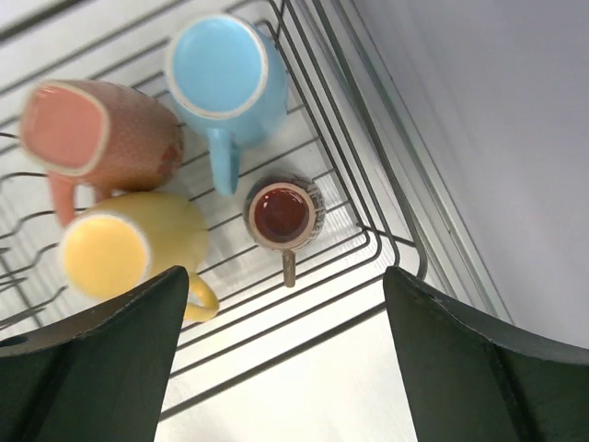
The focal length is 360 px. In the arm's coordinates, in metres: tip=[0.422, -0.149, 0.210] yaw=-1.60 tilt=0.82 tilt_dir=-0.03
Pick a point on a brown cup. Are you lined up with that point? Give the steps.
Brown cup: at (283, 214)
Spot straight below the gripper: (286, 248)
Offset right in the picture ≈ -0.002 m
Offset up in the picture ≈ 0.022 m
Picture right, in the arm's axes = (cos(yaw), sin(yaw)) = (cos(-1.60), sin(-1.60)) = (-0.029, -1.000)
Picture up, in the arm's axes = (-sin(yaw), cos(yaw)) = (1.000, -0.029)
Move = offset right × picture right + offset up × picture up = -0.002 × (-0.029, -1.000) + 0.022 × (1.000, -0.029) = (0.022, 0.001) m
Goal = tip + move = (0.422, -0.149) + (0.022, 0.001) = (0.444, -0.148) m
Length of the move = √(0.022² + 0.001²) = 0.022 m
Lined up (within 0.02 m)? 0.022 ≥ 0.02, so no
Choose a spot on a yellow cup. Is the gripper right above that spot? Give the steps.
Yellow cup: at (124, 249)
Spot straight below the gripper: (286, 248)
Offset right in the picture ≈ -0.094 m
Offset up in the picture ≈ 0.001 m
Picture right, in the arm's axes = (cos(yaw), sin(yaw)) = (cos(-1.60), sin(-1.60)) = (-0.029, -1.000)
Picture up, in the arm's axes = (-sin(yaw), cos(yaw)) = (1.000, -0.029)
Move = offset right × picture right + offset up × picture up = -0.094 × (-0.029, -1.000) + 0.001 × (1.000, -0.029) = (0.004, 0.094) m
Goal = tip + move = (0.422, -0.149) + (0.004, 0.094) = (0.426, -0.055) m
Length of the move = √(0.004² + 0.094²) = 0.094 m
Lined up (within 0.02 m)? 0.094 ≥ 0.02, so no
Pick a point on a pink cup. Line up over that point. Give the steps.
Pink cup: at (92, 129)
Spot straight below the gripper: (286, 248)
Offset right in the picture ≈ -0.110 m
Offset up in the picture ≈ 0.070 m
Picture right, in the arm's axes = (cos(yaw), sin(yaw)) = (cos(-1.60), sin(-1.60)) = (-0.029, -1.000)
Picture up, in the arm's axes = (-sin(yaw), cos(yaw)) = (1.000, -0.029)
Move = offset right × picture right + offset up × picture up = -0.110 × (-0.029, -1.000) + 0.070 × (1.000, -0.029) = (0.073, 0.108) m
Goal = tip + move = (0.422, -0.149) + (0.073, 0.108) = (0.495, -0.041) m
Length of the move = √(0.073² + 0.108²) = 0.130 m
Lined up before moving (within 0.02 m)? 0.130 ≥ 0.02, so no
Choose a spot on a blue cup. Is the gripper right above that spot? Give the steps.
Blue cup: at (225, 78)
Spot straight below the gripper: (286, 248)
Offset right in the picture ≈ -0.034 m
Offset up in the picture ≈ 0.097 m
Picture right, in the arm's axes = (cos(yaw), sin(yaw)) = (cos(-1.60), sin(-1.60)) = (-0.029, -1.000)
Picture up, in the arm's axes = (-sin(yaw), cos(yaw)) = (1.000, -0.029)
Move = offset right × picture right + offset up × picture up = -0.034 × (-0.029, -1.000) + 0.097 × (1.000, -0.029) = (0.098, 0.031) m
Goal = tip + move = (0.422, -0.149) + (0.098, 0.031) = (0.520, -0.118) m
Length of the move = √(0.098² + 0.031²) = 0.103 m
Lined up (within 0.02 m)? 0.103 ≥ 0.02, so no
